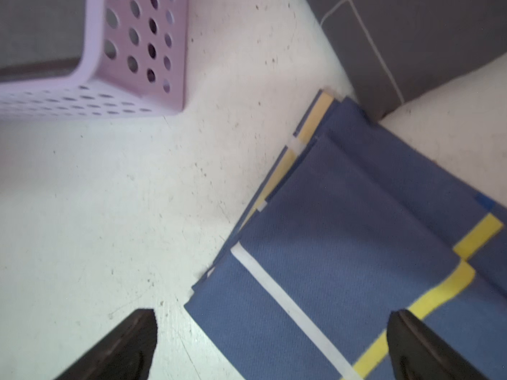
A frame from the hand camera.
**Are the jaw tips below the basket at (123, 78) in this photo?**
yes

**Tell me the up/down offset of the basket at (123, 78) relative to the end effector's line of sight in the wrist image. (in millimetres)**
78 millimetres up

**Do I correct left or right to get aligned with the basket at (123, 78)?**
left

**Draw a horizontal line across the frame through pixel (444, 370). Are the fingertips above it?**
yes

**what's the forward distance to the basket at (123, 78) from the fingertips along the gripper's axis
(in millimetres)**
78 millimetres

